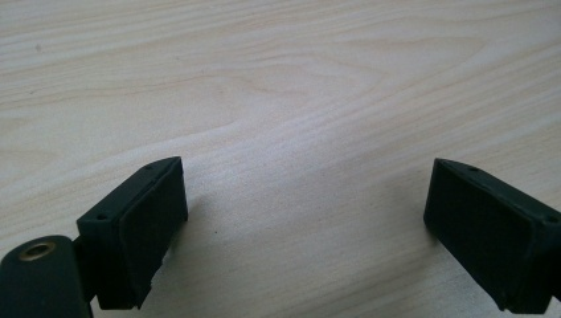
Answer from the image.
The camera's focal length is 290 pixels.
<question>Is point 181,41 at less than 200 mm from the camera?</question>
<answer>Yes</answer>
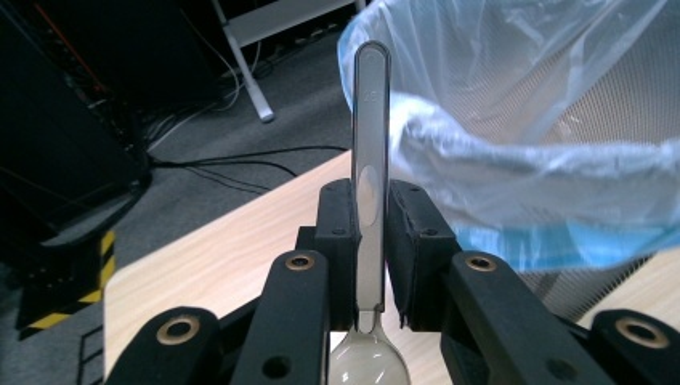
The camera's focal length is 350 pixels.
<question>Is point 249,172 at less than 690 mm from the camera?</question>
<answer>No</answer>
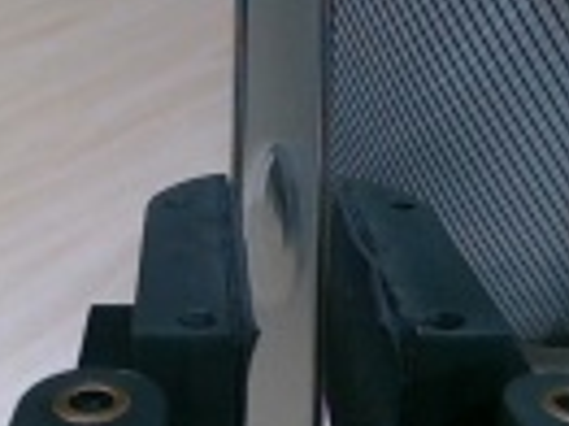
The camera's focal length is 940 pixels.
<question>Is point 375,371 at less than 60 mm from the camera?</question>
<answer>No</answer>
